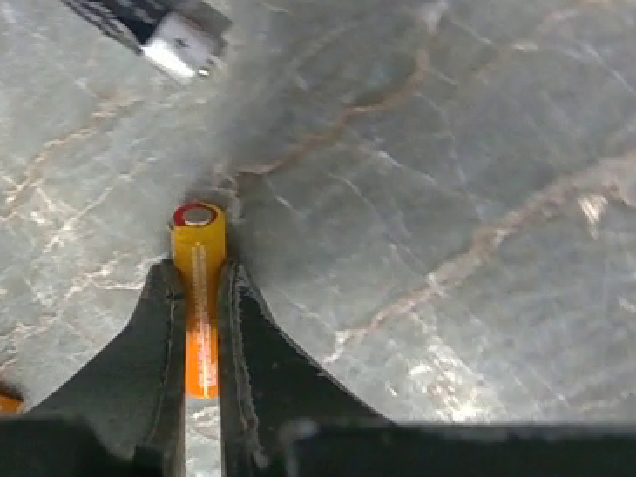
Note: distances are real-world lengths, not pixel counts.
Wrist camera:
Between pixel (316, 140) and pixel (201, 230), the distance is 2.7 centimetres.
distance from pixel (211, 115) to pixel (13, 288) is roughly 6.5 centimetres
Along the camera's viewing axis, pixel (13, 288) is 16.0 centimetres out.
Pixel (337, 282) sits 15.1 centimetres from the camera.
